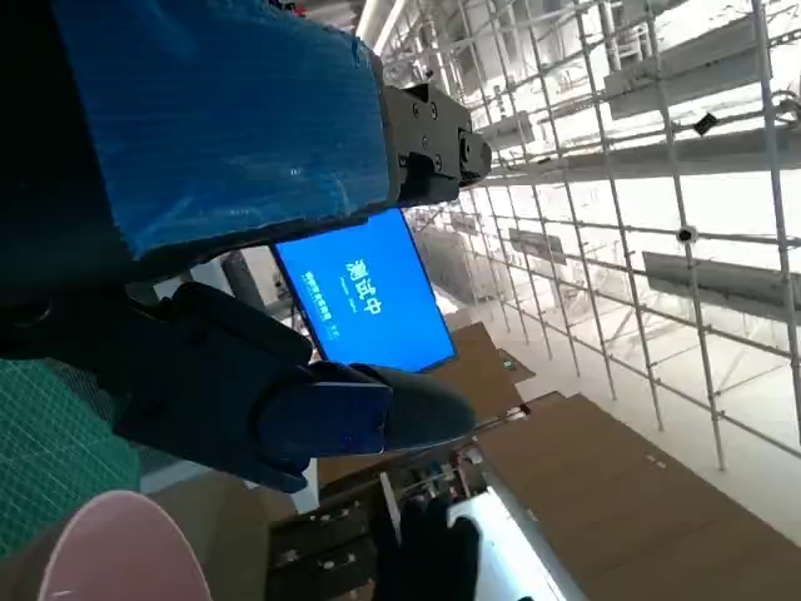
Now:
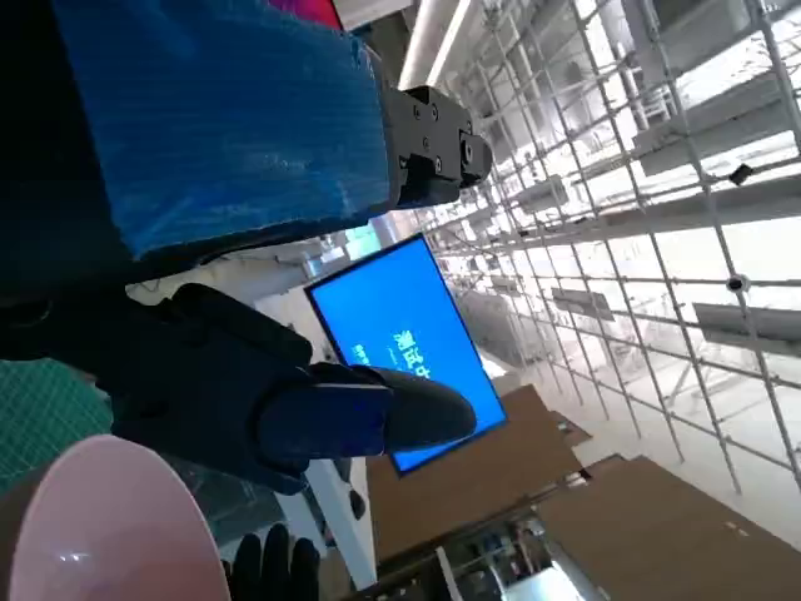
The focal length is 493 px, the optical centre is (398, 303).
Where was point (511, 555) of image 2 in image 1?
[450, 480]
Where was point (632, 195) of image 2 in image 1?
[597, 139]
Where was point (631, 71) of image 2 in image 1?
[610, 5]
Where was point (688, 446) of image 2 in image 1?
[622, 386]
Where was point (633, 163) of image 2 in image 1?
[602, 104]
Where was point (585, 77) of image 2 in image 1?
[563, 5]
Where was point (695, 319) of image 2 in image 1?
[642, 267]
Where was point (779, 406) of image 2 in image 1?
[707, 353]
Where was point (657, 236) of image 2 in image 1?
[617, 182]
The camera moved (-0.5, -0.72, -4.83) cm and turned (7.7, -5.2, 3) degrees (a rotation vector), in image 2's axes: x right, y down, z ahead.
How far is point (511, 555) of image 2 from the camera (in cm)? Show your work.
Same point in image 1: (450, 480)
Lens distortion: small
With the camera's turn undone = (450, 480) rotated by (-7.7, 5.2, -3) degrees = (512, 558)
Disparity in y = 558 - 555 = 3 px, too small to triangulate
Depth by eye ≈ 329.9 cm
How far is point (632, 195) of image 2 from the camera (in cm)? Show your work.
Same point in image 1: (597, 139)
Lens distortion: small
With the camera's turn undone = (597, 139) rotated by (-7.7, 5.2, -3) degrees = (635, 194)
Disparity in x = 635 - 632 = 3 px, too small to triangulate
Depth by eye ≈ 337.9 cm
